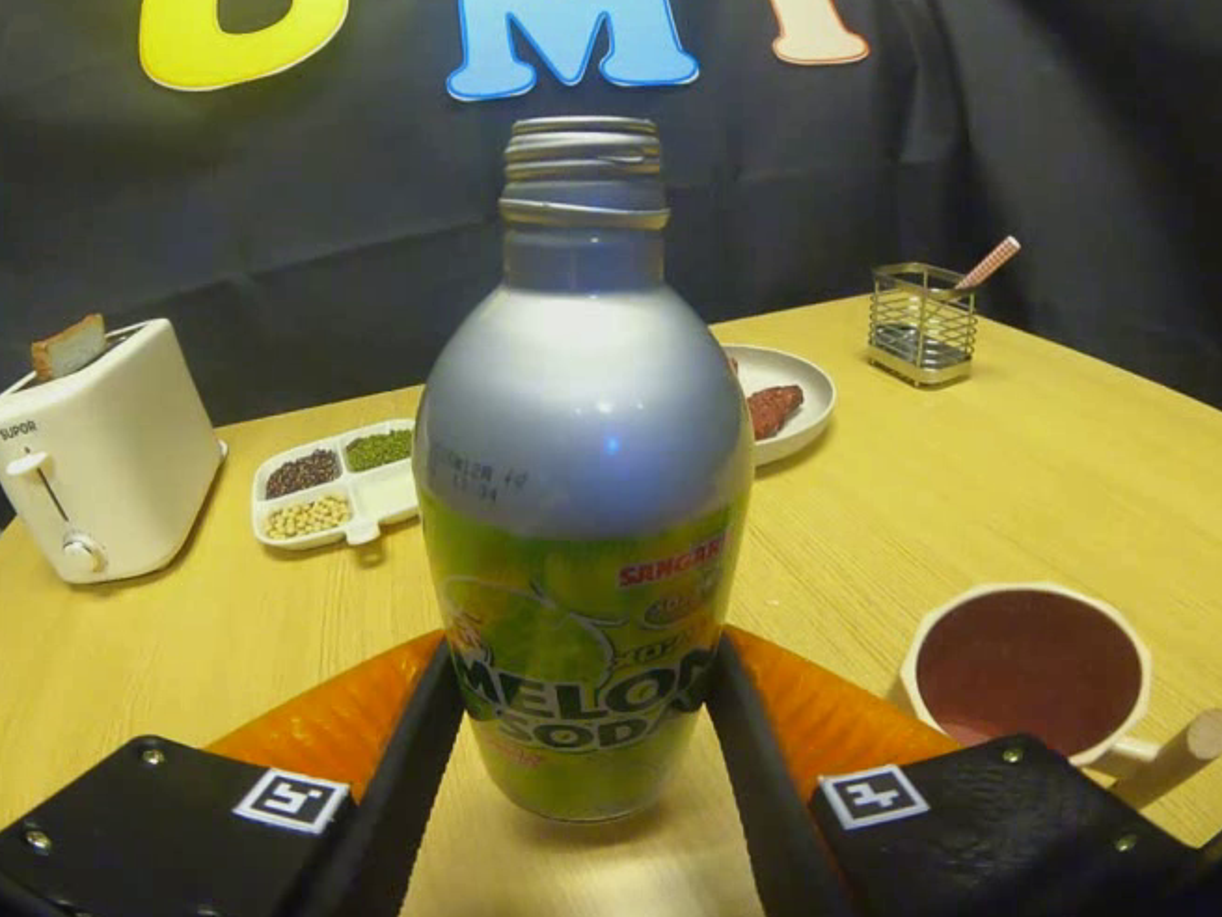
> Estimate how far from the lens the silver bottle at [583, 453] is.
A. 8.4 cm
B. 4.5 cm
A.
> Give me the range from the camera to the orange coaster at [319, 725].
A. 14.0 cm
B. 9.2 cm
B.
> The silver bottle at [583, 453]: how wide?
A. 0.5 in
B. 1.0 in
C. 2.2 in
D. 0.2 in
C.
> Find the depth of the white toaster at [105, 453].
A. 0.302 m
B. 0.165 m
A.
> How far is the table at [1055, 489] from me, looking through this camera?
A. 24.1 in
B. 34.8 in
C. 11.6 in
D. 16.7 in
C.
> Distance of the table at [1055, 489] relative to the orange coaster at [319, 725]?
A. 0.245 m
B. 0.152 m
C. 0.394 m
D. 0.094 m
C.
